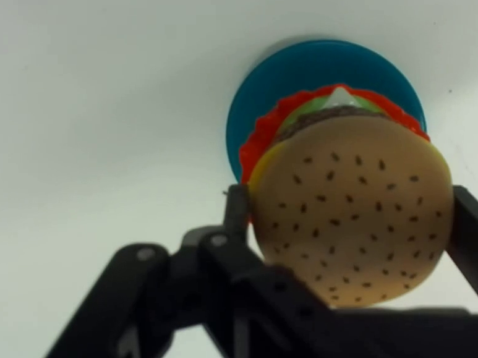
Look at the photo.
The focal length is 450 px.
Operator: To lose sight of the round blue plate at (317, 63) as quickly as possible by panning, which way should the camera go, left or right?
Robot: left
Operator: If an object sitting exactly at the photo's centre swapped places with the burger toy, which way would that object move, left or right?
Robot: right
